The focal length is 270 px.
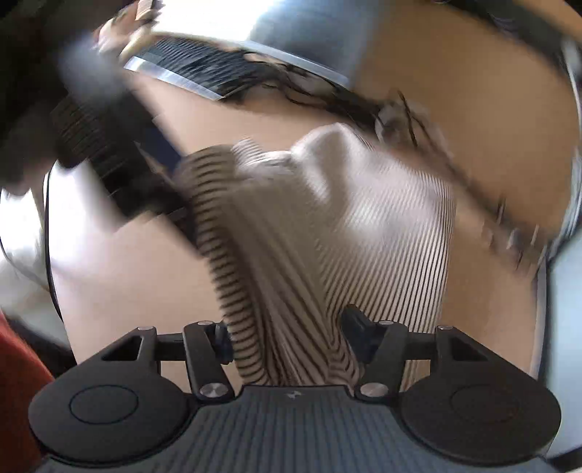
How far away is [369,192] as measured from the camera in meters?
0.246

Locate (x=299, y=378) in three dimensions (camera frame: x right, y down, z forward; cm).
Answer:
(0.1, 6.2, 11.8)

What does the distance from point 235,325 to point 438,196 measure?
240 millimetres

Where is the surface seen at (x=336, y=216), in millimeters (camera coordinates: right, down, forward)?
(32, -25, 221)

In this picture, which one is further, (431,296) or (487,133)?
(487,133)

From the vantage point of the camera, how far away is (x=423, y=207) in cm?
23.8

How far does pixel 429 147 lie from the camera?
414 millimetres

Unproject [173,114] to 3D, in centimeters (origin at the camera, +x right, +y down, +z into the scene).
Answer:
(-22.2, -23.9, 41.2)

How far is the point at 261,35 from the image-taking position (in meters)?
0.344

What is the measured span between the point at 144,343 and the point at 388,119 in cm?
45.6

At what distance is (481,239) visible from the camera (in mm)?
292

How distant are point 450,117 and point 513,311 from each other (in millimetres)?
330

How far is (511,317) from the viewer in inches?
8.52

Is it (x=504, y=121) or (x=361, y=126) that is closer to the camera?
(x=504, y=121)

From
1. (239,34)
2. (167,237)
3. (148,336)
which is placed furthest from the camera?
(239,34)

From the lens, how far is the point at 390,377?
6.1cm

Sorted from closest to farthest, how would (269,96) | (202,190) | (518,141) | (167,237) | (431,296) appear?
(202,190) < (431,296) < (167,237) < (518,141) < (269,96)

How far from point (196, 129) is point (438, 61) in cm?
42.0

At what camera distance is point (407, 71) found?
0.383m

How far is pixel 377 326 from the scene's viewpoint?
10.0 centimetres

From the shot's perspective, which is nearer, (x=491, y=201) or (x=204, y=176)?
(x=204, y=176)

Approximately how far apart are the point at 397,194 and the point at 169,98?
0.489 metres

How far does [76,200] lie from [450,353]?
36.6 cm
